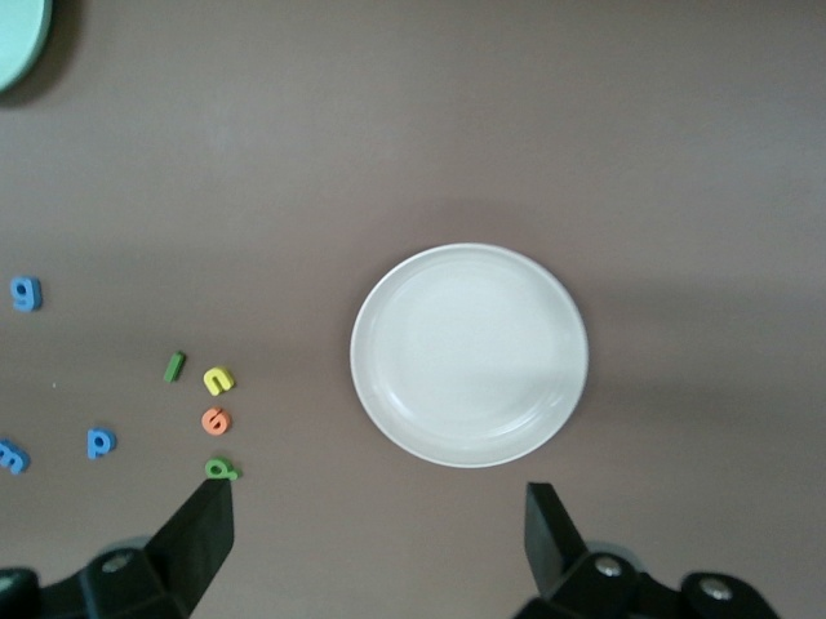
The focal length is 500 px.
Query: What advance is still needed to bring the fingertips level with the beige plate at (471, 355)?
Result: 27.6 centimeters
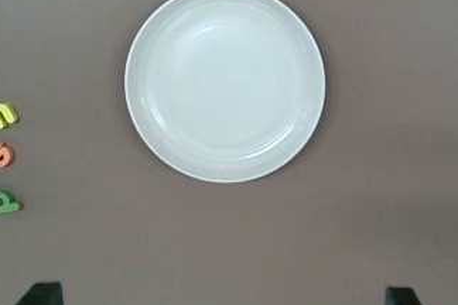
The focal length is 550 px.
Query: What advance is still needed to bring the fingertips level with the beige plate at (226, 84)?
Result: 40.3 centimeters
